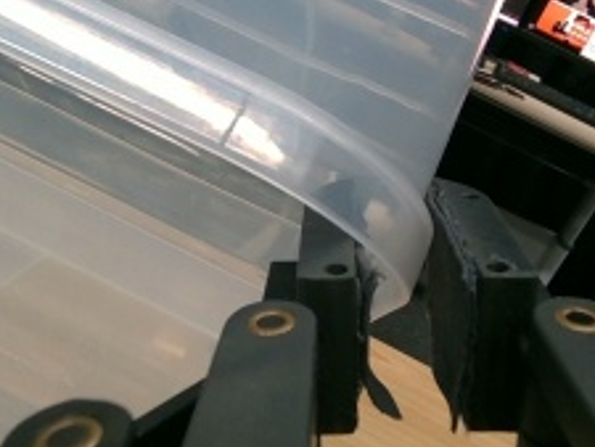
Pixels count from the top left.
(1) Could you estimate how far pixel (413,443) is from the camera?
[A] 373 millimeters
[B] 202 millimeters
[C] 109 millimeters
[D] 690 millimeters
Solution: [A]
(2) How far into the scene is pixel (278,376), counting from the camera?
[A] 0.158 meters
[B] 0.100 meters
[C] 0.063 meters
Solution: [C]
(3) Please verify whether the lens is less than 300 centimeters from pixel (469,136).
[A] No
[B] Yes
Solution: [B]
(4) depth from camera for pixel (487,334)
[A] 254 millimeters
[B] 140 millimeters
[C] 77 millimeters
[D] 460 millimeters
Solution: [C]
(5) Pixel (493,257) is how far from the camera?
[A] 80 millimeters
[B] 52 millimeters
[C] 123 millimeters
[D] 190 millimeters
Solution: [A]
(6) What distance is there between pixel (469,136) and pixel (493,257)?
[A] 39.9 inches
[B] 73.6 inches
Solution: [B]
